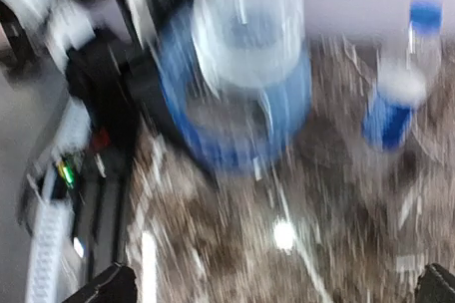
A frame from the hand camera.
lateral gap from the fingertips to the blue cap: right by 12.9 centimetres
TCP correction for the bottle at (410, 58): right by 12.4 centimetres and up by 0.6 centimetres
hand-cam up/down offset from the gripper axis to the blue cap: up by 5.1 centimetres
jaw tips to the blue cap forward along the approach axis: 21.7 centimetres
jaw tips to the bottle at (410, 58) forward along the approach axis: 23.0 centimetres
